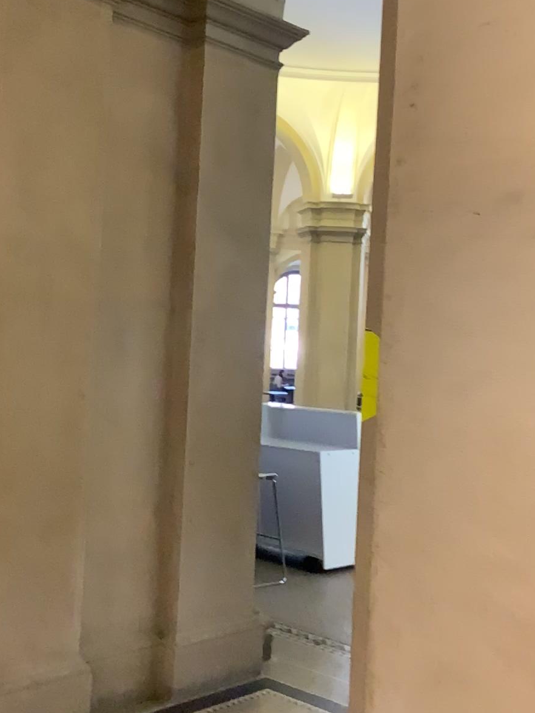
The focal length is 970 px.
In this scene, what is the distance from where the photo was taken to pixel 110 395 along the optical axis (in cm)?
420

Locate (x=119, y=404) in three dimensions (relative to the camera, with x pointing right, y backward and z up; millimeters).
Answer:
(-652, -4254, -213)

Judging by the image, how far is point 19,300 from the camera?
12.2 feet

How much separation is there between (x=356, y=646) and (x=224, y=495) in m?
2.39

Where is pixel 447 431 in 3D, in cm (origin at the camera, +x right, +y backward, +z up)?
(38, -209, -16)

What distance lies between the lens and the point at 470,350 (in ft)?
6.75

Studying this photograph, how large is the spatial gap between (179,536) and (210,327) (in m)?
0.99

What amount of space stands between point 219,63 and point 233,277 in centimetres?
100

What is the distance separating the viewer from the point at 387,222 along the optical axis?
223 centimetres

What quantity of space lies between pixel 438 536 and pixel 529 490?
0.24 m

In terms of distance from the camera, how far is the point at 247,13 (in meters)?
4.57

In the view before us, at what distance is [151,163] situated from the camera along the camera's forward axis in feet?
14.3

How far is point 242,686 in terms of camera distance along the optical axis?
4611 mm

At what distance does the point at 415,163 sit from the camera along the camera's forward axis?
2.16 m

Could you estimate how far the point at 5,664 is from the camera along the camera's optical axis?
373 centimetres

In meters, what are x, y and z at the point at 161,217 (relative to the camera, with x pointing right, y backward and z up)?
(-0.49, -4.44, 0.64)
